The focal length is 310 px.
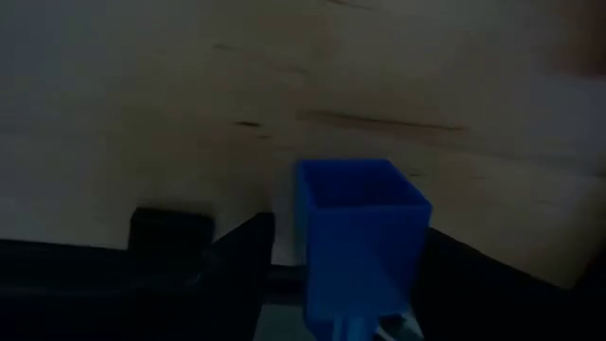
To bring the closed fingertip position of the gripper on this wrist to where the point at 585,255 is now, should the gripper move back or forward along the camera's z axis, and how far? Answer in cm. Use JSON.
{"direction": "forward", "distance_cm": 2.5}

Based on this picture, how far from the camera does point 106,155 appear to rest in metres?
0.09

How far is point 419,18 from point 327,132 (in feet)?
0.13

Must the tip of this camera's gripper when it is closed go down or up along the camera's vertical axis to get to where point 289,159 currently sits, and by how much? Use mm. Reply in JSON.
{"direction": "up", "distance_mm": 23}

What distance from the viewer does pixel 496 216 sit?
118mm

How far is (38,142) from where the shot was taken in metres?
0.08

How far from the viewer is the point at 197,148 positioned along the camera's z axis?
9.1cm

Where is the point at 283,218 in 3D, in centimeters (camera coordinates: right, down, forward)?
(-0.8, 1.6, 10.5)

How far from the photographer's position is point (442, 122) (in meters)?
0.10

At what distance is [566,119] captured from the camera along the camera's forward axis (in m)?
0.10

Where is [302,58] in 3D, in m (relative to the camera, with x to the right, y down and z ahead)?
(-0.001, -0.031, 0.084)

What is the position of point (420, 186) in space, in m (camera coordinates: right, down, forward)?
(0.040, 0.005, 0.107)

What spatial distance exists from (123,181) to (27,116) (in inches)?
1.11

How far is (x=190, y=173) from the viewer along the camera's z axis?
94 mm

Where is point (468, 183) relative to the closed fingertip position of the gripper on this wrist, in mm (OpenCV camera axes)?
(47, -15, 0)

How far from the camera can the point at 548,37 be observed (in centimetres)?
9.1

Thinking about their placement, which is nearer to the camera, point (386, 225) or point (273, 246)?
point (386, 225)

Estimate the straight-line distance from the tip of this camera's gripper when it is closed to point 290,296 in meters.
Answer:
0.03

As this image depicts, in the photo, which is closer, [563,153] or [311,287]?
[311,287]

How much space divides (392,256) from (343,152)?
0.114 ft

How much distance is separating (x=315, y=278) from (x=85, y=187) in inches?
2.88

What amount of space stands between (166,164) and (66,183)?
3.0 cm

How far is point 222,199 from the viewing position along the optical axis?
0.325 ft

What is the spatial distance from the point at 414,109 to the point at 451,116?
1.3 cm
